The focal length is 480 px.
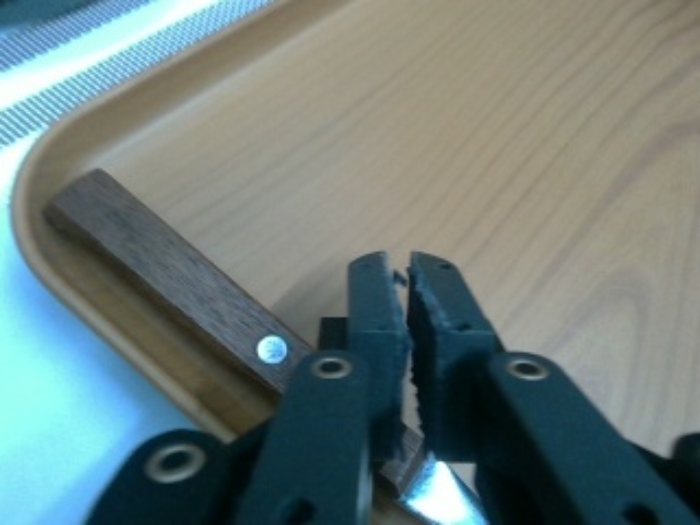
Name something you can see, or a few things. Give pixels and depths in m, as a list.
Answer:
- fork (167,274): 0.099 m

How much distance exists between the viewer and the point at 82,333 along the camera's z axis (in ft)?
0.339

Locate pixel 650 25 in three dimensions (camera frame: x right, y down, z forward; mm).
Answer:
(143, -113, 222)

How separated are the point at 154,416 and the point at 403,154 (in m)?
0.100

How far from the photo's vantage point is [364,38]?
169 mm

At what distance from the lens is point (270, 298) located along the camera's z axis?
0.378ft

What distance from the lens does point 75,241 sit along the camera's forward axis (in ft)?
0.347

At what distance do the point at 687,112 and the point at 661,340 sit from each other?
0.115 m

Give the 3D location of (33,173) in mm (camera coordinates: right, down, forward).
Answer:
(-72, -20, 108)

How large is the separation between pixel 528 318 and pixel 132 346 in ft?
0.323

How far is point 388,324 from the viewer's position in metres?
0.076

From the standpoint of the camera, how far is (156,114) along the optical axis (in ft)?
0.431

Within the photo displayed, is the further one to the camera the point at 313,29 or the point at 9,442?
the point at 313,29

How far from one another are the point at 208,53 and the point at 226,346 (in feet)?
0.301

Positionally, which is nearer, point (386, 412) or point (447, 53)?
point (386, 412)

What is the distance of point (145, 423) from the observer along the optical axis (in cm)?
9.8

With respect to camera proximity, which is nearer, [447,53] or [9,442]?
[9,442]

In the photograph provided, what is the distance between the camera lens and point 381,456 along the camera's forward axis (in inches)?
2.99
